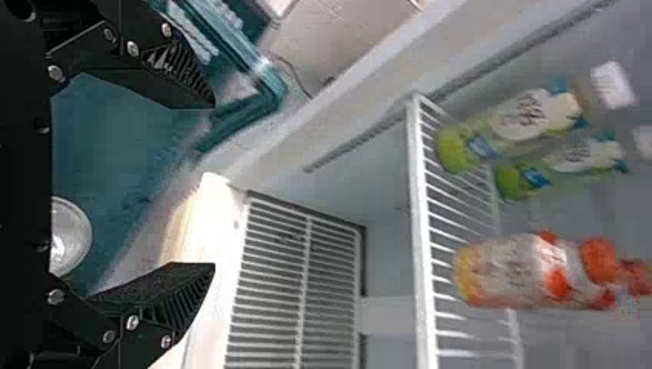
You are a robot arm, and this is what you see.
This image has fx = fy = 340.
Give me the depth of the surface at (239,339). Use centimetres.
64.7
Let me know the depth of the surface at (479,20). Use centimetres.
33.0
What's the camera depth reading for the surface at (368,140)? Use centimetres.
53.2
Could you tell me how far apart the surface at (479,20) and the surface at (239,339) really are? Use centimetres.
65.1
